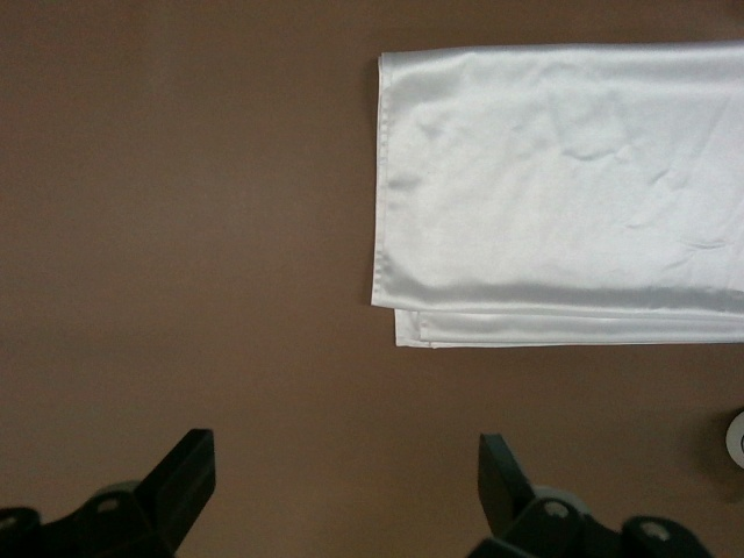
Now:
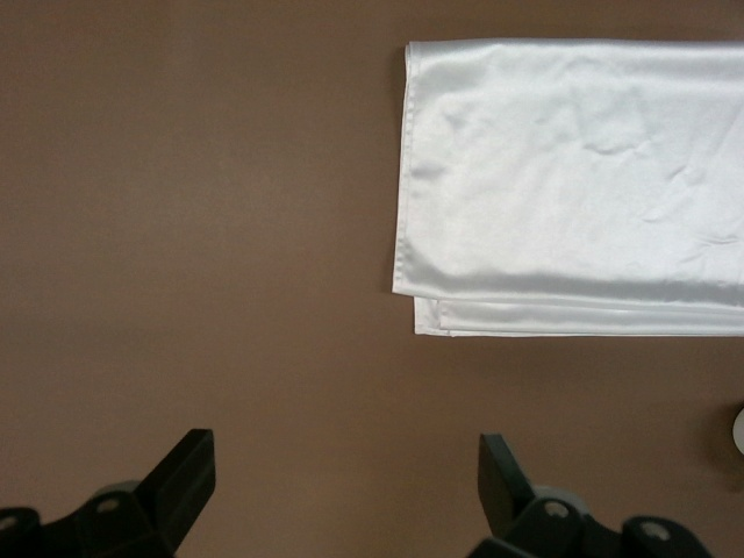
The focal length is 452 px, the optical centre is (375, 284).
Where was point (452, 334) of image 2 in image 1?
[434, 345]
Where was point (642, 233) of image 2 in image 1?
[625, 239]
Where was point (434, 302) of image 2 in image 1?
[414, 314]
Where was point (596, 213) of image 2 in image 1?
[578, 220]
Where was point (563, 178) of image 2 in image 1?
[542, 185]
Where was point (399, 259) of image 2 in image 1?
[377, 272]
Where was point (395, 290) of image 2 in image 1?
[374, 302]
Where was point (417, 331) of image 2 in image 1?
[399, 343]
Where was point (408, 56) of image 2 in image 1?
[380, 67]
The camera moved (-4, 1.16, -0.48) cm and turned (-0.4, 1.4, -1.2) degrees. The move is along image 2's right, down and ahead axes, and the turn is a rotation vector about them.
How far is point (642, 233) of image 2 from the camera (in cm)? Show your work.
Same point in image 1: (625, 239)
Lens distortion: small
With the camera's turn undone = (625, 239) rotated by (0.4, -1.4, 1.2) degrees = (612, 241)
Shift in x = 612 - 642 = -30 px
Pixels from centre = 612 - 375 = 237 px
Depth = (focal length · move right - pixels from centre · move ahead) / shift = (452 · (-4) - 237 · (-0.48)) / (-30) = (-1808 - (-113.76)) / (-30) = -1694.24 / (-30) = 56.5 cm
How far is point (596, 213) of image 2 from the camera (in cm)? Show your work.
Same point in image 1: (578, 220)
Lens distortion: small
With the camera's turn undone = (578, 220) rotated by (0.4, -1.4, 1.2) degrees = (566, 222)
Shift in x = 566 - 596 = -30 px
Pixels from centre = 566 - 375 = 191 px
Depth = (focal length · move right - pixels from centre · move ahead) / shift = (452 · (-4) - 191 · (-0.48)) / (-30) = (-1808 - (-91.68)) / (-30) = -1716.32 / (-30) = 57.2 cm
